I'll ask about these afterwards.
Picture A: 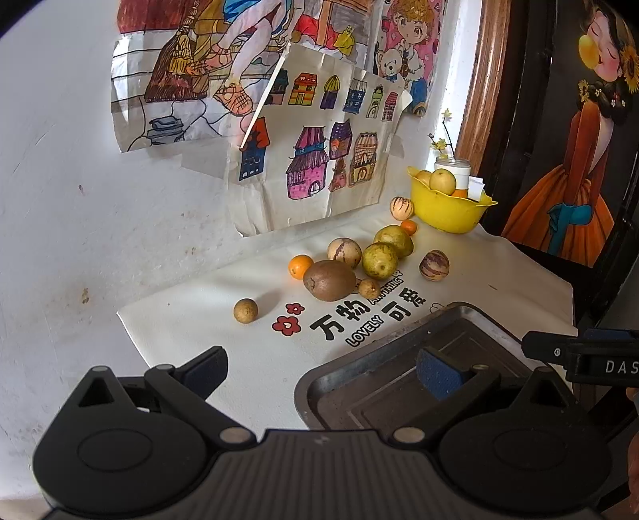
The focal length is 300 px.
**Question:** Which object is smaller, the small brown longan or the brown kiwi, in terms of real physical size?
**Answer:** the small brown longan

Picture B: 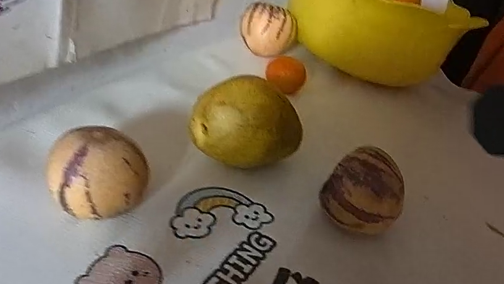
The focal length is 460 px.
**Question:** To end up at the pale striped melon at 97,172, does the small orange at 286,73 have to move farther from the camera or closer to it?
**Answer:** closer

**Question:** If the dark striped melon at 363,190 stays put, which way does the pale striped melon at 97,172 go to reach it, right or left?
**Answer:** right

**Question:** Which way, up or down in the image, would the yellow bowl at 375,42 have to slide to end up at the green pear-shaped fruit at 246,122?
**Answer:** down

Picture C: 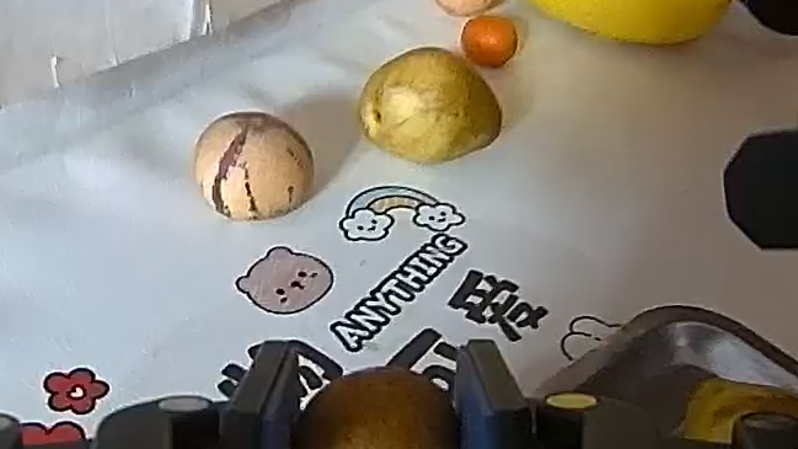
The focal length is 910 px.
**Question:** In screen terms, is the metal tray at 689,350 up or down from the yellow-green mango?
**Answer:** down

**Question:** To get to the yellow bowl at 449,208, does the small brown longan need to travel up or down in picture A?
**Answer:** up

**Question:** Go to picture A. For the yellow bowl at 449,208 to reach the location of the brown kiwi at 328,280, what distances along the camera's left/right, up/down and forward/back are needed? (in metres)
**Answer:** 0.256 m to the left, 0.145 m down, 0.209 m back

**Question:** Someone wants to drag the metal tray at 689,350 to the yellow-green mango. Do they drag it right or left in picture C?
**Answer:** left

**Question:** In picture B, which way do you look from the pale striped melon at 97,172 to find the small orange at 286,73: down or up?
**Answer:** up

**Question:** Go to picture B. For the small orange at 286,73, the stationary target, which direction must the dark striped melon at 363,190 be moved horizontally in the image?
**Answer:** left

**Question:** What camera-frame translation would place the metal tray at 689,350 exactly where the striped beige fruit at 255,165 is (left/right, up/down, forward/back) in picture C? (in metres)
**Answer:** 0.177 m to the left, 0.075 m up, 0.020 m forward

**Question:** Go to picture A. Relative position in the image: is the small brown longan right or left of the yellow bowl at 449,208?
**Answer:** left

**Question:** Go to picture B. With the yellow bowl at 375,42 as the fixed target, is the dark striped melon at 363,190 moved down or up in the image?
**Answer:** up

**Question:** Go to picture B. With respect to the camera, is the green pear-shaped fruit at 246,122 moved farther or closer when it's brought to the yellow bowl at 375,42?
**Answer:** farther

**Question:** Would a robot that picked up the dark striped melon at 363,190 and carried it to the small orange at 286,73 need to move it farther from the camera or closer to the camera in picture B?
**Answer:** farther

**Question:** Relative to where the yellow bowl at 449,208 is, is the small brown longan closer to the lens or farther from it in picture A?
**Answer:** closer

